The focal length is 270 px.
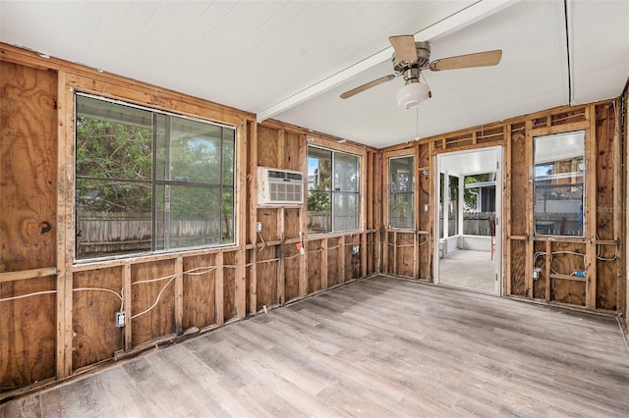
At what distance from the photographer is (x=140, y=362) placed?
2531 mm

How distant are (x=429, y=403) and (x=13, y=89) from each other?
3994 millimetres

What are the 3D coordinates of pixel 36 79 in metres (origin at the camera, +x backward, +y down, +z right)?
(-2.28, -1.08, -2.31)

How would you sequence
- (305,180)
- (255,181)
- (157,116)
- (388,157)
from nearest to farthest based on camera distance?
(157,116)
(255,181)
(305,180)
(388,157)

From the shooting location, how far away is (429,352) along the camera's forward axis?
2656 mm

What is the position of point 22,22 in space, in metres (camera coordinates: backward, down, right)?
(-1.84, -1.25, -1.96)

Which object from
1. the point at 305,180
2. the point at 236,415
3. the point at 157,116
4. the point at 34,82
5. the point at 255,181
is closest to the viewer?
the point at 236,415

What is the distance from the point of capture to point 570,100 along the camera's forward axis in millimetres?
3457

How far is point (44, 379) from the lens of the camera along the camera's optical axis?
7.45 feet

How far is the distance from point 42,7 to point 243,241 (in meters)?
2.61

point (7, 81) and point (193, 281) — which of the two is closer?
point (7, 81)

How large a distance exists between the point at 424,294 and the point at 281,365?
2.85 metres

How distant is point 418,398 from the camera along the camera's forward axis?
202 cm

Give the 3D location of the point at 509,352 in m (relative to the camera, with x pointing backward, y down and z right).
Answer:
(-2.63, 1.38, 1.87)

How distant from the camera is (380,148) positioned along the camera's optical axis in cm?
582

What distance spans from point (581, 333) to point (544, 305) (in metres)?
0.89

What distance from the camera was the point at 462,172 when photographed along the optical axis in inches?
352

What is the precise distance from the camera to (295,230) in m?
4.33

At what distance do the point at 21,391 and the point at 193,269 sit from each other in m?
1.54

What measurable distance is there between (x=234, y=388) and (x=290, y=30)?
8.99 feet

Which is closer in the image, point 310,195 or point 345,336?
point 345,336

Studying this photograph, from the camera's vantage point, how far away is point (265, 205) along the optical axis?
3.73 m

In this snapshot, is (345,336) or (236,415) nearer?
(236,415)
